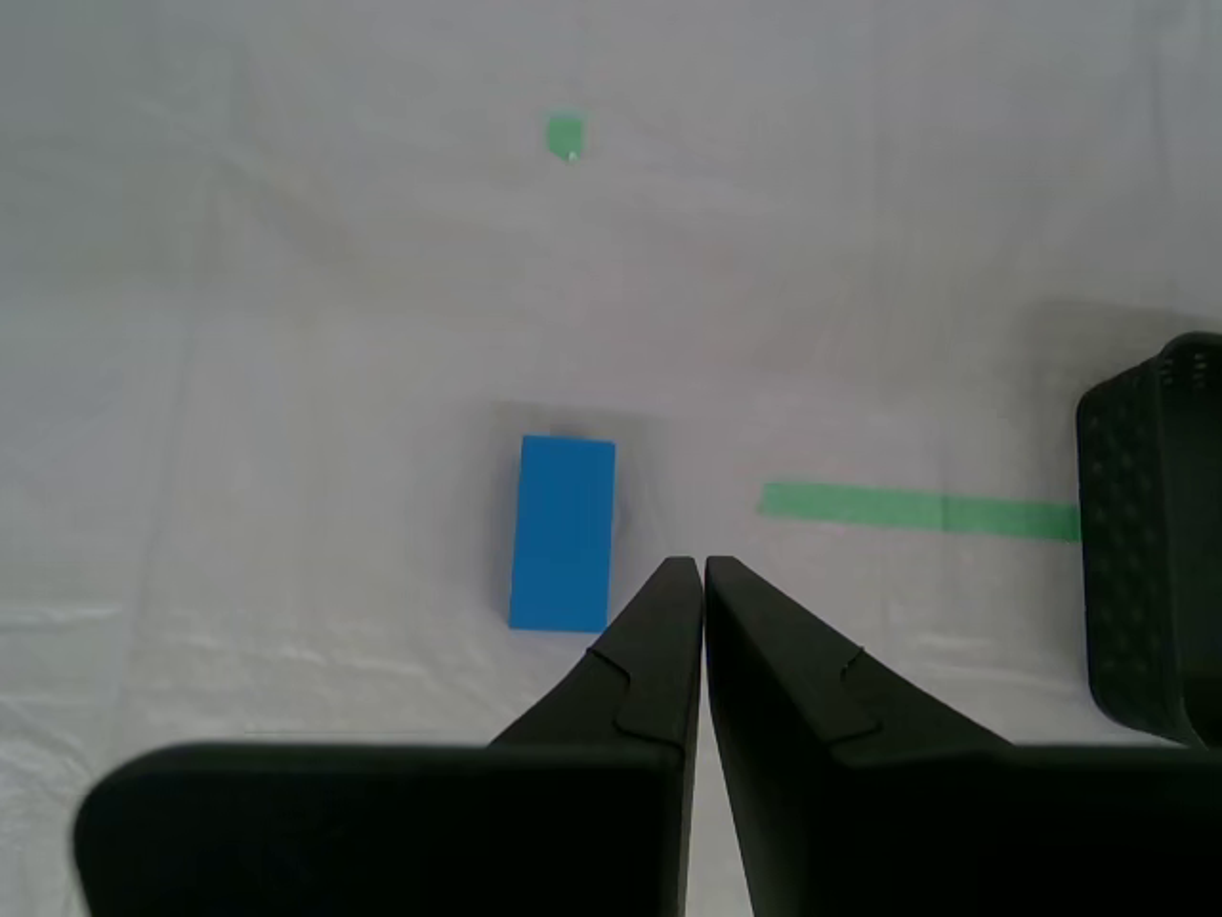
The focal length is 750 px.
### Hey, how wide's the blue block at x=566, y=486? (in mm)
approximately 41 millimetres

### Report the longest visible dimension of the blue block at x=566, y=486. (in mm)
approximately 80 millimetres

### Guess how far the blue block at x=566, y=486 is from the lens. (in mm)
approximately 318 millimetres

